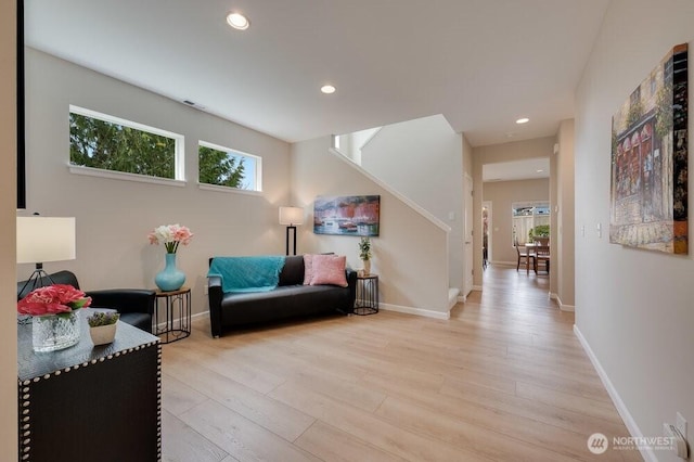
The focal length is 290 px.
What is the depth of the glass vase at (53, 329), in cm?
112.4
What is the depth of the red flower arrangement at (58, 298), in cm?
108.8
